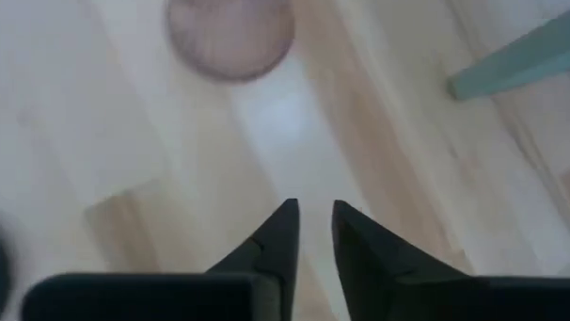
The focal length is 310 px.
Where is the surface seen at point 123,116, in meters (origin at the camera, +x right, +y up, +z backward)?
(-0.080, 0.022, -0.152)

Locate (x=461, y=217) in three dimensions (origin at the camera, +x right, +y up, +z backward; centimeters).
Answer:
(10.6, -3.5, -18.2)

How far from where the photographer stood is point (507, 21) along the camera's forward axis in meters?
0.205

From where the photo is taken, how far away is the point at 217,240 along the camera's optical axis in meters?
0.155

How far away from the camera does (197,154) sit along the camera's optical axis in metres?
0.157

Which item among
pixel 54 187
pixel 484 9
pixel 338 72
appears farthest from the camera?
pixel 484 9

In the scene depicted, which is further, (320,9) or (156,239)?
(320,9)

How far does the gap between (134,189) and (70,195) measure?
2.8cm

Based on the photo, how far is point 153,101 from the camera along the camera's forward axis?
156 mm

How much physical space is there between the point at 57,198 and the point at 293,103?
125mm

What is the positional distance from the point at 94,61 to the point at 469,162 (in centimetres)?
21.8

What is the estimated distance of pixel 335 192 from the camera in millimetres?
169

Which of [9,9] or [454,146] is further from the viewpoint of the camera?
[454,146]

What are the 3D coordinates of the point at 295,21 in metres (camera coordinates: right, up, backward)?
(0.006, 0.080, -0.175)

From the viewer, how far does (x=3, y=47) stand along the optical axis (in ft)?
0.478

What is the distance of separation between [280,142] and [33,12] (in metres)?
0.137

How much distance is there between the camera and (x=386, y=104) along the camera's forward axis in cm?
18.1

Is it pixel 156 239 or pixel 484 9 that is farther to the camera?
pixel 484 9

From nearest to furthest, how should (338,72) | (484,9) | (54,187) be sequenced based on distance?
(54,187) → (338,72) → (484,9)

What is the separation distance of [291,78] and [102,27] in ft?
0.327

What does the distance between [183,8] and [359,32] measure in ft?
0.331

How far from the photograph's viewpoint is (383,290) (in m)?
0.061

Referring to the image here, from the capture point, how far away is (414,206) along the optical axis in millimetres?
177
